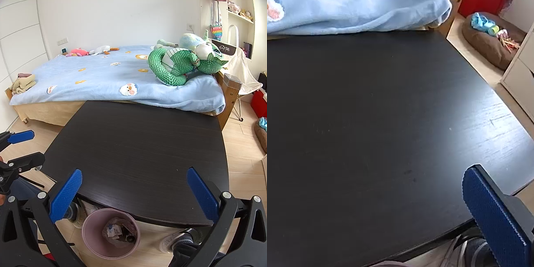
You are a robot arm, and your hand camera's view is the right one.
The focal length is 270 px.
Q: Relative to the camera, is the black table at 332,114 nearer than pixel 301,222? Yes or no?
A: No
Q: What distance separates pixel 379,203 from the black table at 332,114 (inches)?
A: 5.5 inches or so.
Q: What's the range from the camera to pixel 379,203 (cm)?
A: 29.9 centimeters or so.
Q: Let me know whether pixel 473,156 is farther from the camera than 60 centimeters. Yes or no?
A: No
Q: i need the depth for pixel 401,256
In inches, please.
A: Pixel 401,256 sits about 10.8 inches away.
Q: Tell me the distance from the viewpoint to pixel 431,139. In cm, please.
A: It's about 38.3 centimeters away.
